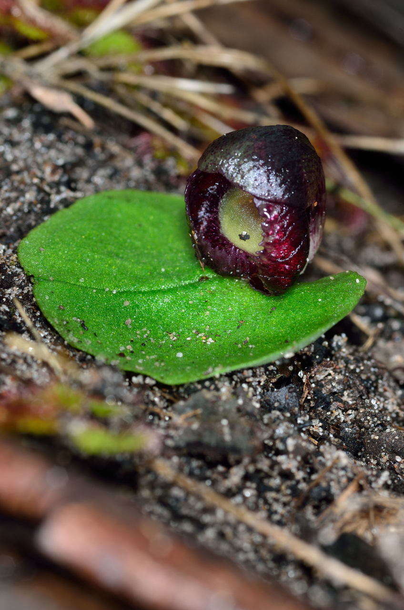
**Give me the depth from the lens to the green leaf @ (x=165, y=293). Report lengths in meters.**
about 0.052 meters

